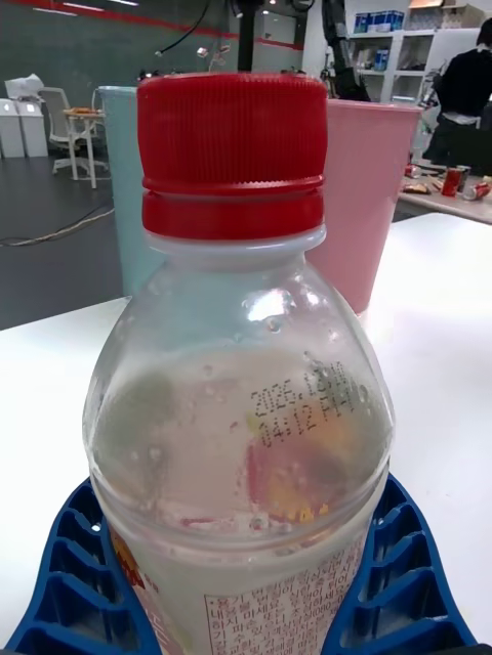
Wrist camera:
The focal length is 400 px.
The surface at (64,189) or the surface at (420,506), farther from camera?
surface at (64,189)
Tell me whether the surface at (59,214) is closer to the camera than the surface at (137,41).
Yes.
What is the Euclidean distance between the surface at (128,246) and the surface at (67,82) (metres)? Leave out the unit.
6.97
